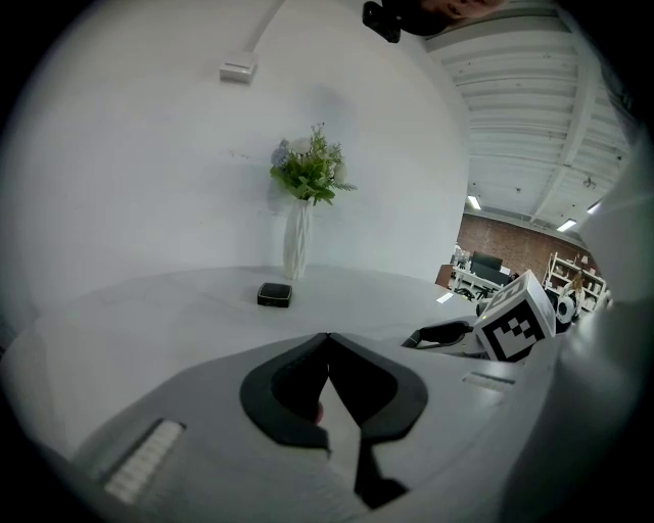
Looking through the camera, the spot at (x=451, y=216) is about 1105 mm away.
Of the spot at (x=220, y=349) and the spot at (x=375, y=297), the camera is closer to the spot at (x=220, y=349).
Ranking the spot at (x=310, y=231) and the spot at (x=205, y=296) by depth, the farther comes out as the spot at (x=310, y=231).
The spot at (x=224, y=256) sits 392 mm from the camera.
The camera depth at the spot at (x=414, y=189) is 720 mm.
A string stretched from the spot at (x=451, y=216) to the spot at (x=414, y=189) would measure 730 mm.
